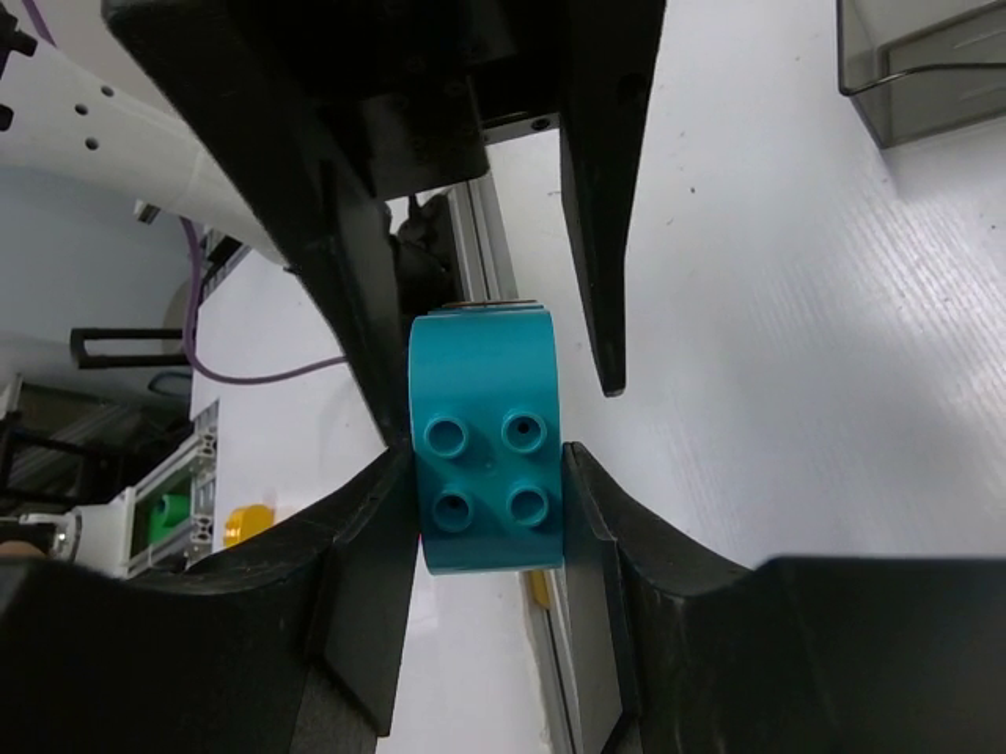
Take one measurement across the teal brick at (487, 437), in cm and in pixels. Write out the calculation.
Real span ≈ 3.0 cm
Edges: (412, 442), (558, 433)
Span in pixels = √((558 - 412)² + (442 - 433)²) = 146 px
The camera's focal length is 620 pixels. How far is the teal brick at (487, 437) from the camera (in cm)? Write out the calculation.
Depth = focal length × real span / span in pixels = 620 × 3.0 / 146 = 12.7 cm
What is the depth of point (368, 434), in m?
0.61
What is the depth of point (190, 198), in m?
0.40
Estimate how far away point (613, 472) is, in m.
0.41
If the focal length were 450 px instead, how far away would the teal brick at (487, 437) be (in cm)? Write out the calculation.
Depth = focal length × real span / span in pixels = 450 × 3.0 / 146 = 9.2 cm
